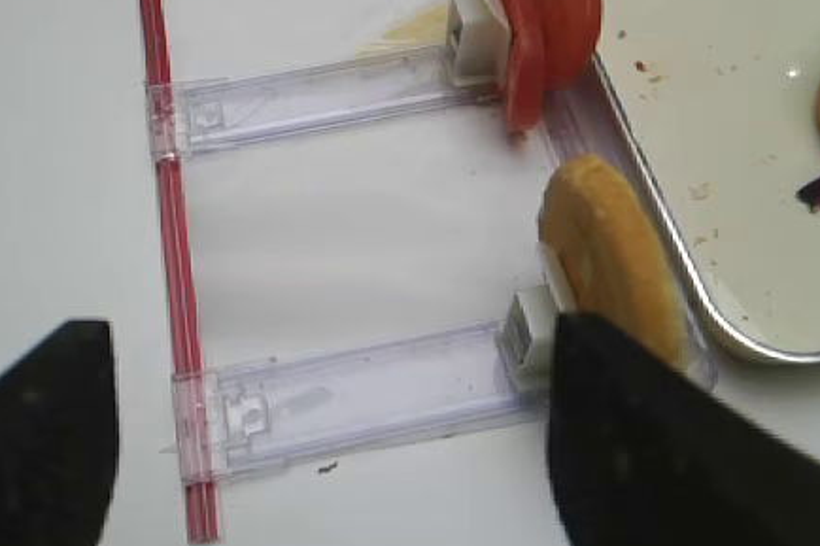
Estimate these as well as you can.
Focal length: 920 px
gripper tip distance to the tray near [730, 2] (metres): 0.367
